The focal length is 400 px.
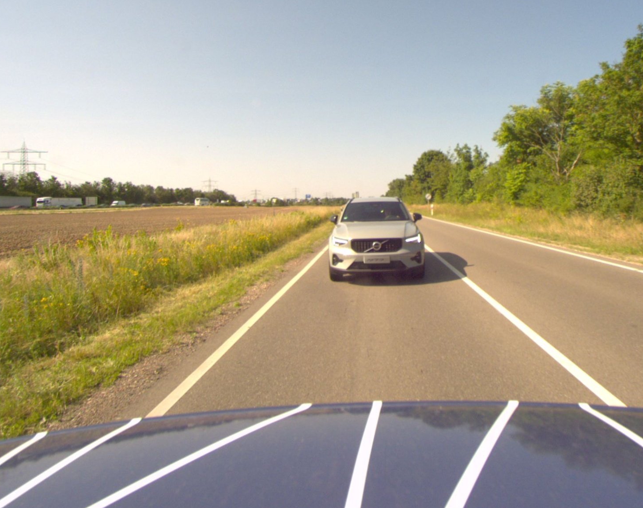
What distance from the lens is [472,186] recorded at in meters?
37.0

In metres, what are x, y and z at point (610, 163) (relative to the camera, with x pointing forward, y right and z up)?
(14.21, 11.55, 3.54)

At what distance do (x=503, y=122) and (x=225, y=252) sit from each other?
21251 mm

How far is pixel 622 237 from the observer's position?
1160 cm

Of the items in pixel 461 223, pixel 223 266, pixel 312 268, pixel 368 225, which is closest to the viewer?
pixel 368 225

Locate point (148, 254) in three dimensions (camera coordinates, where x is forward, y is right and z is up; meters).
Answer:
(10.87, -4.19, 0.07)

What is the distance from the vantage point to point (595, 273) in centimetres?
785

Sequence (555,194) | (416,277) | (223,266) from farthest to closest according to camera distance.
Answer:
(555,194) → (223,266) → (416,277)

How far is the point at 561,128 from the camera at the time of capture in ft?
75.3

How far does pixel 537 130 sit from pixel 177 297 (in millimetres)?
25687

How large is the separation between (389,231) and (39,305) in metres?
5.20

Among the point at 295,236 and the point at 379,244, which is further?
the point at 295,236

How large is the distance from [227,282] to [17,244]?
1100 centimetres

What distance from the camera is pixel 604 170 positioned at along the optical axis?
15.6 meters

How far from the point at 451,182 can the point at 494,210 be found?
21.0 meters

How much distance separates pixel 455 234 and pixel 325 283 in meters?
11.1

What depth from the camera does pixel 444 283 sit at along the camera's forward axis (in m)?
7.86

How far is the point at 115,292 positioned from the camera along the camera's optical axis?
705cm

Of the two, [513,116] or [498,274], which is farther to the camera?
[513,116]

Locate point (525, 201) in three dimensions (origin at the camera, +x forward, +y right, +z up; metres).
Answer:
(21.90, 12.07, 3.05)

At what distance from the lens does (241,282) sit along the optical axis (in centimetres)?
890

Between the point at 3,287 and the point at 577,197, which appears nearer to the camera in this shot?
the point at 3,287

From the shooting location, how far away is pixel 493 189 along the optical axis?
100 feet
